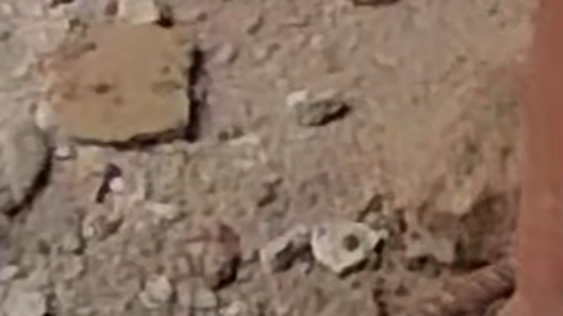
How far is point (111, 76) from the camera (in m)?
0.372
